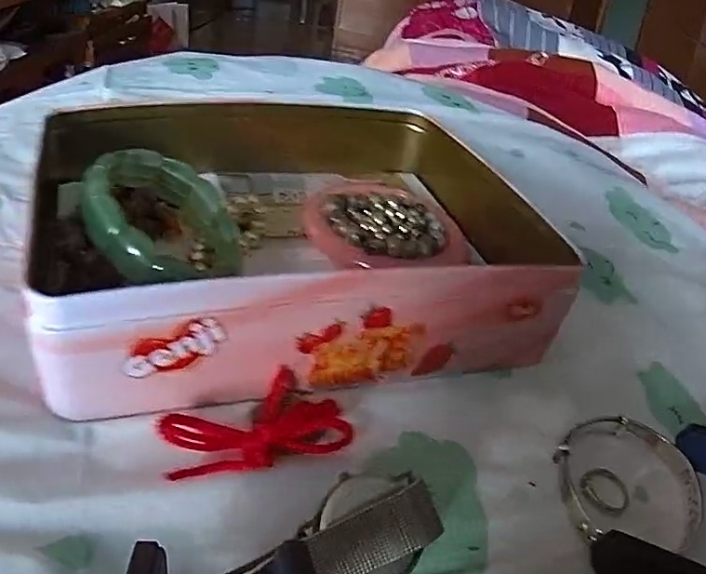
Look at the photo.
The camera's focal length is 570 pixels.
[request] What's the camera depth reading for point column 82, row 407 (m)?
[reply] 0.15 metres.
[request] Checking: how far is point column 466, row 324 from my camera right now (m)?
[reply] 0.20 metres.
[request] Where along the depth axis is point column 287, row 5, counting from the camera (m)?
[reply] 4.42 metres.
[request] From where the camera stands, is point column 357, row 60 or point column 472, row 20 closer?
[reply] Point column 472, row 20.
